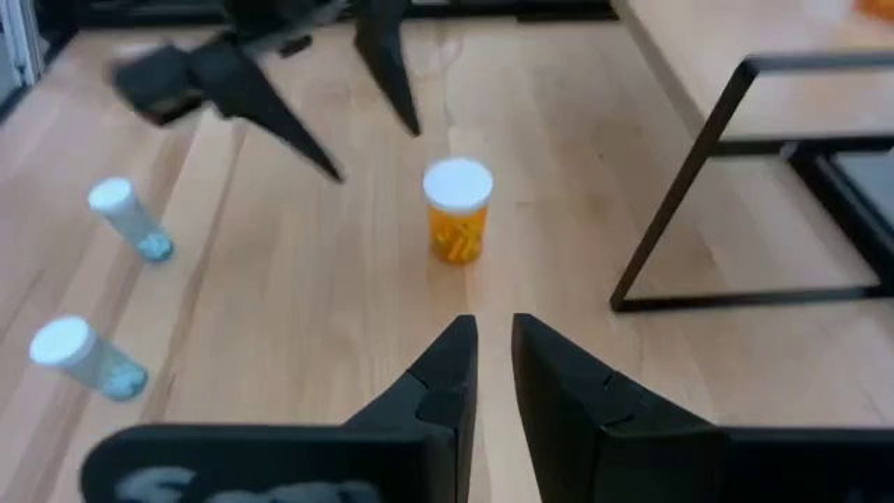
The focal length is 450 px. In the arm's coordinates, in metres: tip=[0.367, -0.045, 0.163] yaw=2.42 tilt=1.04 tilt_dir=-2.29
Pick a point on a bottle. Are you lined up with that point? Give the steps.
Bottle: at (70, 350)
Where the gripper would land if it went straight down: (470, 489)
Offset right in the image ≈ -0.200 m
Offset up in the image ≈ 0.049 m
Image right, in the arm's axes = (cos(yaw), sin(yaw)) = (cos(2.42), sin(2.42)) = (-0.751, 0.661)
Image up, in the arm's axes = (-sin(yaw), cos(yaw)) = (-0.661, -0.751)
Move = offset right × image right + offset up × image up = -0.200 × (-0.751, 0.661) + 0.049 × (-0.661, -0.751) = (0.118, -0.169) m
New position = tip + move = (0.367, -0.045) + (0.118, -0.169) = (0.485, -0.214) m
Distance to move = √(0.118² + (-0.169)²) = 0.206 m
Lined up (within 0.02 m)? 0.206 ≥ 0.02, so no
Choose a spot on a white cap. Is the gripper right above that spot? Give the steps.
White cap: at (457, 182)
Where the gripper would land if it went straight down: (470, 489)
Offset right in the image ≈ -0.006 m
Offset up in the image ≈ 0.164 m
Image right, in the arm's axes = (cos(yaw), sin(yaw)) = (cos(2.42), sin(2.42)) = (-0.751, 0.661)
Image up, in the arm's axes = (-sin(yaw), cos(yaw)) = (-0.661, -0.751)
Move = offset right × image right + offset up × image up = -0.006 × (-0.751, 0.661) + 0.164 × (-0.661, -0.751) = (-0.104, -0.127) m
New position = tip + move = (0.367, -0.045) + (-0.104, -0.127) = (0.263, -0.172) m
Distance to move = √((-0.104)² + (-0.127)²) = 0.164 m
Lined up (within 0.02 m)? 0.164 ≥ 0.02, so no
